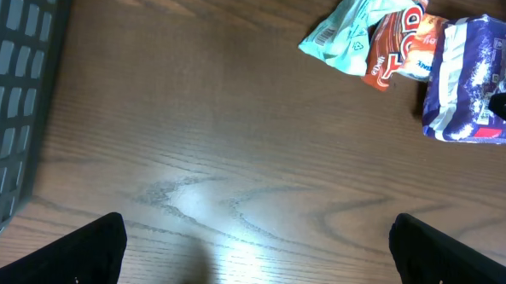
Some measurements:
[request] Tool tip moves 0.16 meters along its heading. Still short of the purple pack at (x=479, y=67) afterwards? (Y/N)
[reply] Y
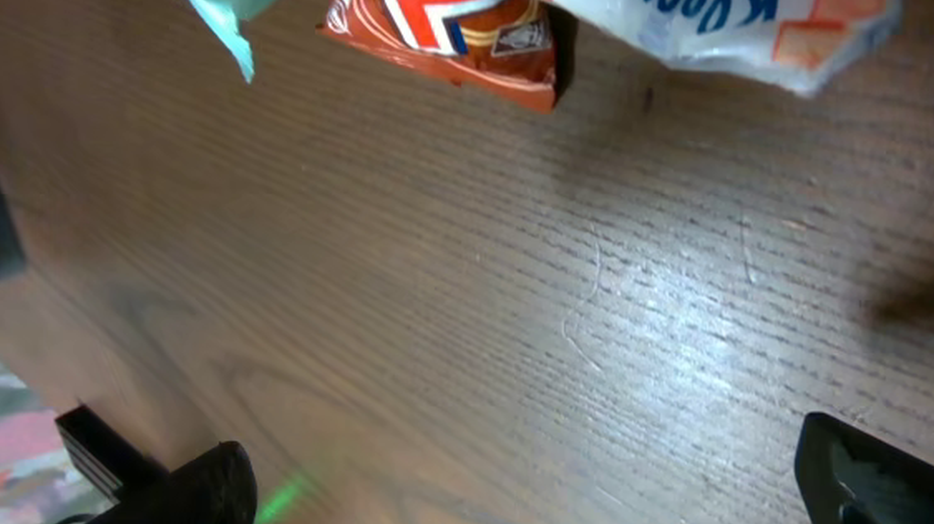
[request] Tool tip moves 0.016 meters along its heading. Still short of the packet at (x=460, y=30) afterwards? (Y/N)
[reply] Y
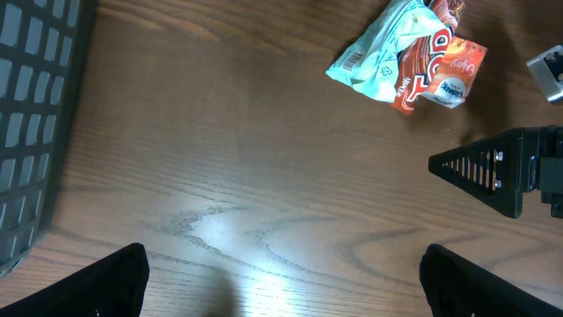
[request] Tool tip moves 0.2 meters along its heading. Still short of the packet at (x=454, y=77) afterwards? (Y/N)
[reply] Y
